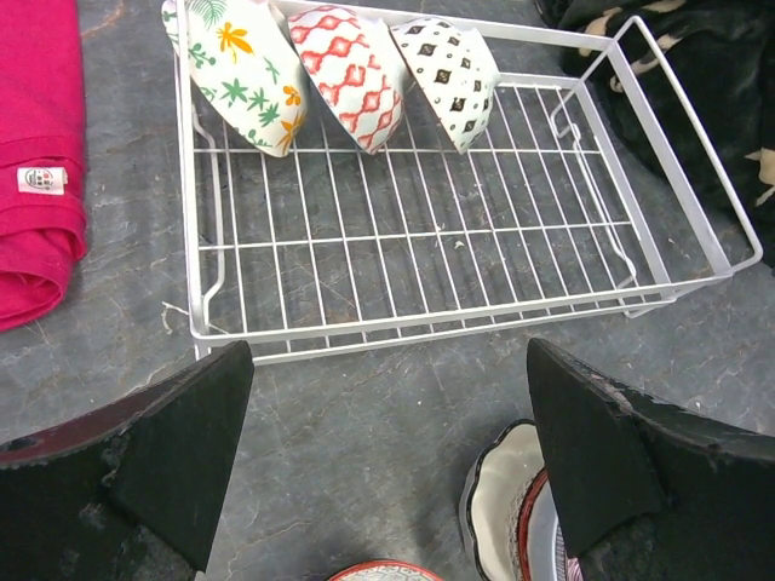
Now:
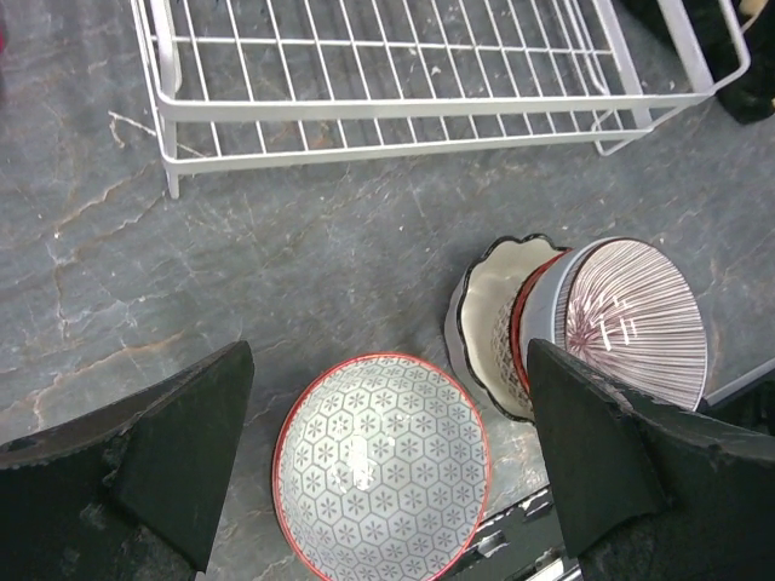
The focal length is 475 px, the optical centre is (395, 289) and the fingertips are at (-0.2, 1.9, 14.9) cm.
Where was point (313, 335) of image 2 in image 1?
[326, 517]
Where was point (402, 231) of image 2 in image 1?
[421, 406]
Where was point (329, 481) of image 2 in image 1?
out of view
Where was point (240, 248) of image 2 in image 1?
[264, 427]
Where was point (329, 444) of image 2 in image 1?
out of view
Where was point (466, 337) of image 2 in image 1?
[477, 528]
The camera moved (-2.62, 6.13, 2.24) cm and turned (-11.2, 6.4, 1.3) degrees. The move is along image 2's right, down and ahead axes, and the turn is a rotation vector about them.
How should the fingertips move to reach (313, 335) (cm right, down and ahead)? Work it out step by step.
In image 1: (326, 517)
Lens distortion: small
With the camera's turn undone = (326, 517) rotated by (11.2, -6.4, -1.3) degrees = (281, 417)
Shift in y = 417 − 335 = 82 px
Pixels from centre = 417 − 289 = 128 px
Depth = (focal length × move down − pixels from centre × move ahead) ÷ shift = (475 × 6.13 − 128 × 2.24) ÷ 82 = (2911.75 − 286.72) ÷ 82 = 2625.03 ÷ 82 = 32.0 cm
Right of the camera = (x − centre x) × depth ÷ focal length = (313 − 395) × 32.0 ÷ 475 = -5.5 cm
Down from the camera = (y − centre y) × depth ÷ focal length = (335 − 289) × 32.0 ÷ 475 = 3.1 cm
Offset = (right, down, depth) − fingertips = (-5.5, 3.1, 32.0) − (-0.2, 1.9, 14.9) = (-5.3, 1.2, 17.1) cm
Would closing now pinch that exact spot? no
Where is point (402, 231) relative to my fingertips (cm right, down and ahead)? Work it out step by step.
In image 1: (421, 406)
Lens distortion: small
With the camera's turn undone = (421, 406) rotated by (11.2, -6.4, -1.3) degrees = (369, 311)
Shift in y = 311 − 231 = 80 px
Pixels from centre = 311 − 289 = 22 px
Depth = (focal length × move down − pixels from centre × move ahead) ÷ shift = (475 × 6.13 − 22 × 2.24) ÷ 80 = (2911.75 − 49.28) ÷ 80 = 2862.47 ÷ 80 = 35.8 cm
Right of the camera = (x − centre x) × depth ÷ focal length = (402 − 395) × 35.8 ÷ 475 = 0.5 cm
Down from the camera = (y − centre y) × depth ÷ focal length = (231 − 289) × 35.8 ÷ 475 = -4.4 cm
Offset = (right, down, depth) − fingertips = (0.5, -4.4, 35.8) − (-0.2, 1.9, 14.9) = (0.7, -6.3, 20.9) cm
Would closing now pinch that exact spot? no
